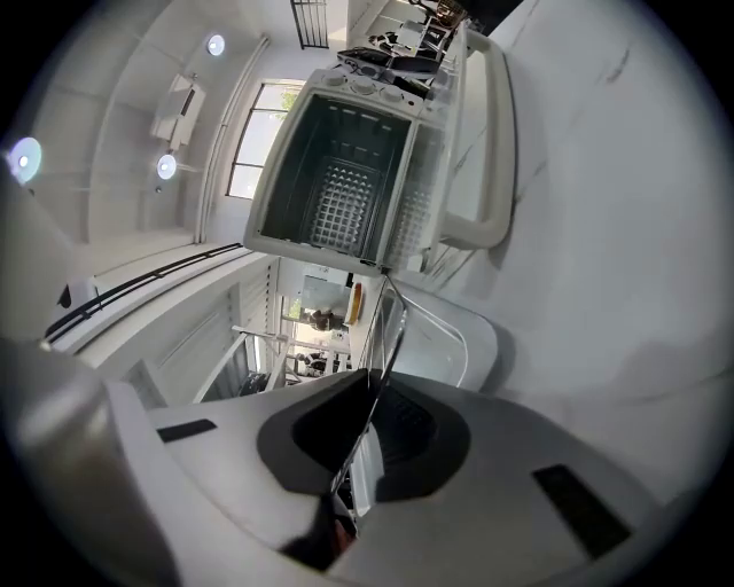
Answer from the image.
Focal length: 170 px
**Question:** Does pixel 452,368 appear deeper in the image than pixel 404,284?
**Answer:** no

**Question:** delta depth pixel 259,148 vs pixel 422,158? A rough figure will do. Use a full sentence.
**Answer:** Pixel 259,148 is farther from the camera than pixel 422,158 by 3.01 meters.

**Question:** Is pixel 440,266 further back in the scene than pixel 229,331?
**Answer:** no

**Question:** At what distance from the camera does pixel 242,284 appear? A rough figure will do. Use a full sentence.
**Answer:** Judging by eye, pixel 242,284 is 2.84 meters from the camera.

